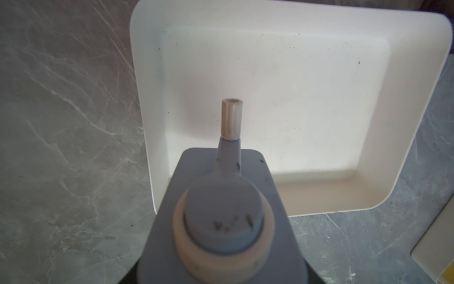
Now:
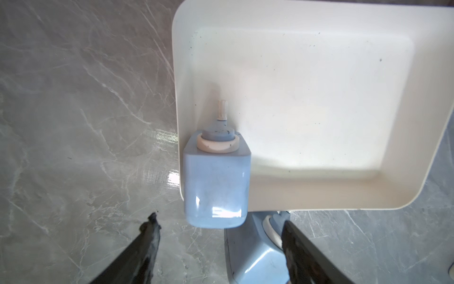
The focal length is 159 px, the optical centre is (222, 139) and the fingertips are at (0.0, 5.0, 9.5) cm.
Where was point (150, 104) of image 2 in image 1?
[113, 113]
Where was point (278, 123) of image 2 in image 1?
[259, 129]
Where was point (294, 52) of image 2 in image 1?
[273, 54]
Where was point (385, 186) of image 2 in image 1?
[361, 185]
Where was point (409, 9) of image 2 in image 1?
[386, 14]
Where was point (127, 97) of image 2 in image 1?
[84, 105]
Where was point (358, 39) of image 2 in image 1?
[338, 41]
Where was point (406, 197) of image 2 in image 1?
[379, 196]
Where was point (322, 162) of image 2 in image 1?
[302, 165]
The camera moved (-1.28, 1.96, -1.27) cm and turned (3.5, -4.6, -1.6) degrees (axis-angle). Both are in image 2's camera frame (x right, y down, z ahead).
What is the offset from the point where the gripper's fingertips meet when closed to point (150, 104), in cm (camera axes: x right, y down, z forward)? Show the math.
Match in image 1: (113, 113)
Lens distortion: small
Without the rotation = (113, 113) rotated by (-3.5, 4.6, 1.6) degrees = (132, 121)
Shift in x = 132 - 150 = -18 px
Pixels from centre = 132 - 222 = -90 px
Depth = (focal length * move right - pixels from centre * move ahead) / shift = (159 * (-1.28) - (-90) * (-1.27)) / (-18) = (-203.52 - 114.3) / (-18) = -317.82 / (-18) = 17.7 cm
Right of the camera ≈ -8.0 cm
Down from the camera ≈ -3.6 cm
Offset = (right, down, depth) - fingertips = (-8.0, -3.6, 17.7) - (0.0, 5.0, 9.5) = (-8.0, -8.6, 8.2) cm
Between the fingers? no
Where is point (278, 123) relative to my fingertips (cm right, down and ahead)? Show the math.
Match in image 1: (259, 129)
Lens distortion: small
Without the rotation = (259, 129) rotated by (-3.5, 4.6, 1.6) degrees = (273, 140)
Shift in y = 140 - 123 = 17 px
Pixels from centre = 140 - 139 = 1 px
Depth = (focal length * move down - pixels from centre * move ahead) / shift = (159 * 1.96 - 1 * (-1.27)) / 17 = (311.64 - (-1.27)) / 17 = 312.91 / 17 = 18.4 cm
Right of the camera ≈ 6.5 cm
Down from the camera ≈ -1.7 cm
Offset = (right, down, depth) - fingertips = (6.5, -1.7, 18.4) - (0.0, 5.0, 9.5) = (6.5, -6.7, 8.9) cm
Between the fingers? no
